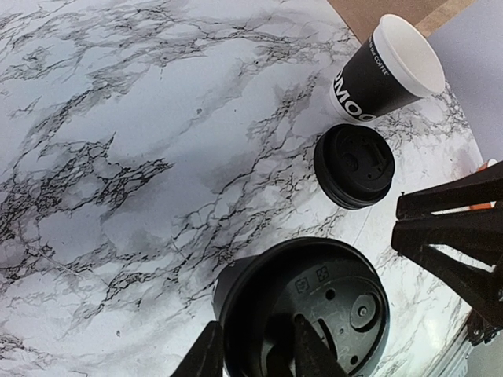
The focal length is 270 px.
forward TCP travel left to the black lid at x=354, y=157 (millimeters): 172
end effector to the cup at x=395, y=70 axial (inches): 6
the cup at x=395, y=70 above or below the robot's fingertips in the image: above
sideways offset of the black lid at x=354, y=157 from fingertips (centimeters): 9 to the right
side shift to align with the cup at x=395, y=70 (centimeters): 12 to the right
